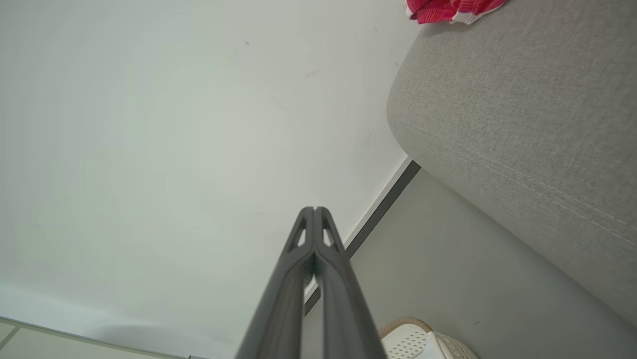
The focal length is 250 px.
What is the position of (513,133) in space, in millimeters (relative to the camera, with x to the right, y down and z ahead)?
(157, -52, 189)

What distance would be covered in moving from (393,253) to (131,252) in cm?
83.3

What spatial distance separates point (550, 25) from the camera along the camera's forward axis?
0.17 meters

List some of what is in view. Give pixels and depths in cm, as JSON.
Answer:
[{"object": "seat", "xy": [522, 100], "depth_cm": 18.2}]

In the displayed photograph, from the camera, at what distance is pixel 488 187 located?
229 mm

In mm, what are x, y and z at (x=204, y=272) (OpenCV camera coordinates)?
(-398, 261, 844)

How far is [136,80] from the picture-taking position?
0.55 metres

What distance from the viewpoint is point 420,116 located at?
0.31 meters

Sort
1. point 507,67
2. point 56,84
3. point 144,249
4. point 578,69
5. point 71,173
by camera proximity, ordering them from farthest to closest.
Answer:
point 144,249
point 71,173
point 56,84
point 507,67
point 578,69

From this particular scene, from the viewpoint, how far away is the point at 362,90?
2.069 ft

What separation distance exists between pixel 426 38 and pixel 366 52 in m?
0.29

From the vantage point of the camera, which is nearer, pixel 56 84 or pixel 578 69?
pixel 578 69

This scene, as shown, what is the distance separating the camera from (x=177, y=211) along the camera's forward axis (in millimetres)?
722

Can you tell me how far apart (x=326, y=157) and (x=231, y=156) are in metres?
0.27

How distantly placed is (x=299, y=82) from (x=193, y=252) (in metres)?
0.63

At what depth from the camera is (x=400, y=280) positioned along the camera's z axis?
26.43 inches

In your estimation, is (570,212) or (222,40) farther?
(222,40)

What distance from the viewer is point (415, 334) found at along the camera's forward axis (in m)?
0.45
